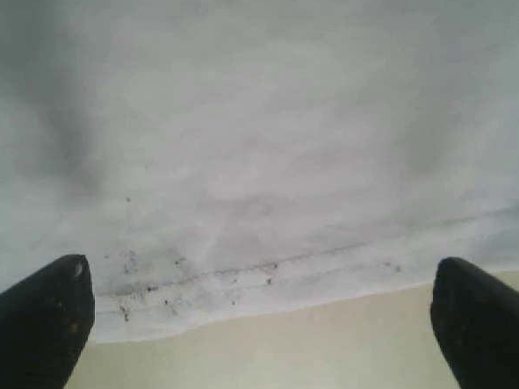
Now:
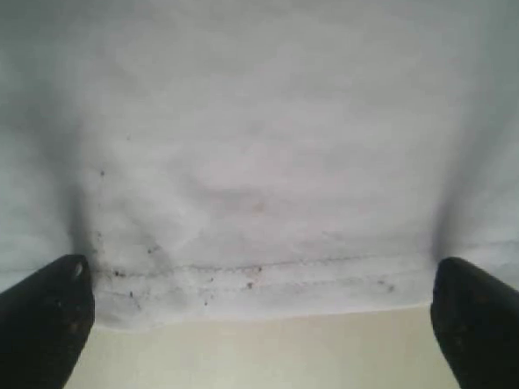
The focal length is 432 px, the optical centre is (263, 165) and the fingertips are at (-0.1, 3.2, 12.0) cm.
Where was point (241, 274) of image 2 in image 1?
[260, 272]
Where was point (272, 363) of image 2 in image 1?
[304, 349]
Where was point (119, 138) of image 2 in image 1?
[138, 167]
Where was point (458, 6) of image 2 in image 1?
[424, 6]
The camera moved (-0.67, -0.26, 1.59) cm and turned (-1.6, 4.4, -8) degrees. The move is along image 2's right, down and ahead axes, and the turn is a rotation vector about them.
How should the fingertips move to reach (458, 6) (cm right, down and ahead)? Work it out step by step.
Same point in image 1: (424, 6)
Lens distortion: small
Without the rotation = (424, 6) rotated by (1.6, -4.4, 8) degrees = (409, 18)
Disparity in x = 409 − 458 = -49 px
Pixels from centre = 409 − 263 = 146 px
Depth = (focal length × move right − pixels from centre × move ahead) / disparity = (432 × (-0.67) − 146 × 1.59) / (-49) = (-289.44 − 232.14) / (-49) = -521.58 / (-49) = 10.6 cm
Right of the camera = (x − centre x) × depth / focal length = (458 − 263) × 10.6 / 432 = 4.8 cm
Down from the camera = (y − centre y) × depth / focal length = (6 − 165) × 10.6 / 432 = -3.9 cm
From the fingertips = (right, down, depth) − fingertips = (4.8, -3.9, 10.6) − (-0.1, 3.2, 12.0) = (4.9, -7.1, -1.4) cm
Between the fingers? no
